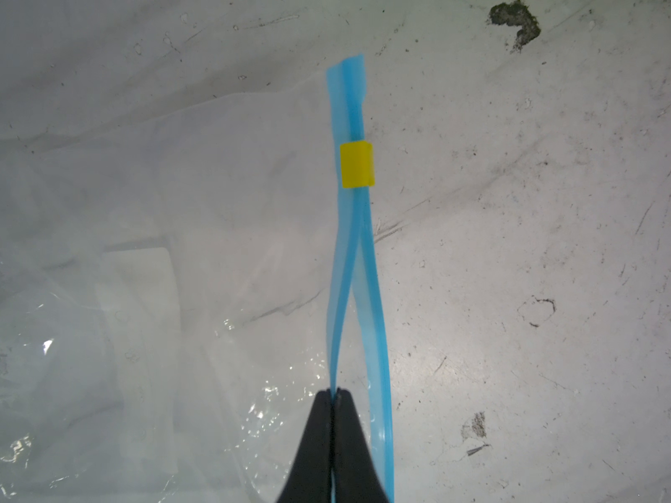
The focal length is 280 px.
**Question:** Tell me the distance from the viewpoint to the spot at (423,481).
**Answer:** 20.7 centimetres

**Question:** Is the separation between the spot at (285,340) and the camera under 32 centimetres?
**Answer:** yes

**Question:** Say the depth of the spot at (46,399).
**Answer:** 20.0 centimetres

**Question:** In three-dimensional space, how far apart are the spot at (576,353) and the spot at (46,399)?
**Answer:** 36.9 centimetres

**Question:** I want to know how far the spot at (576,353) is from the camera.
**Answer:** 19.4 centimetres

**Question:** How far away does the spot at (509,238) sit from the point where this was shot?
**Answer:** 18.3 centimetres

